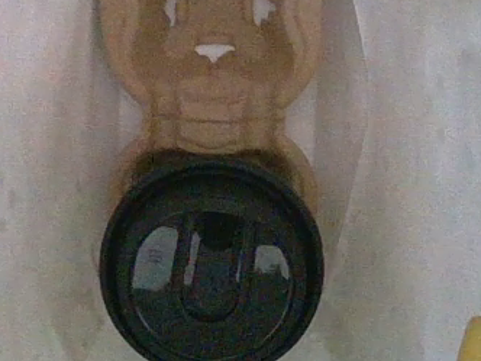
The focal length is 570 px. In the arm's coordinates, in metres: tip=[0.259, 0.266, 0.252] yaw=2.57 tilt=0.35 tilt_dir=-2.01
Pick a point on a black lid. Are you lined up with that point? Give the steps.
Black lid: pixel (210, 261)
Where the gripper would land: (196, 189)
Gap right in the picture ≈ 0.006 m
Gap up in the picture ≈ -0.027 m
Picture right, in the arm's axes = (cos(yaw), sin(yaw)) = (cos(2.57), sin(2.57)) = (-0.841, 0.541)
Picture up, in the arm's axes = (-sin(yaw), cos(yaw)) = (-0.541, -0.841)
Move = gap right × picture right + gap up × picture up = 0.006 × (-0.841, 0.541) + (-0.027) × (-0.541, -0.841) = (0.010, 0.026) m
Target = tip + move = (0.259, 0.266) + (0.010, 0.026) = (0.269, 0.292) m
Length of the move = √(0.010² + 0.026²) = 0.028 m
Lined up (within 0.02 m)? 0.028 ≥ 0.02, so no
